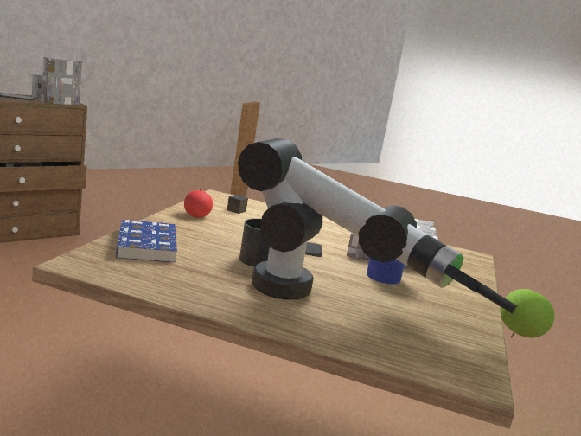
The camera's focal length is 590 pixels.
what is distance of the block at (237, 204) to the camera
1.61 metres
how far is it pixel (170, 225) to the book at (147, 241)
0.13 metres
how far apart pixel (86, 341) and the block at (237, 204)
0.87 metres
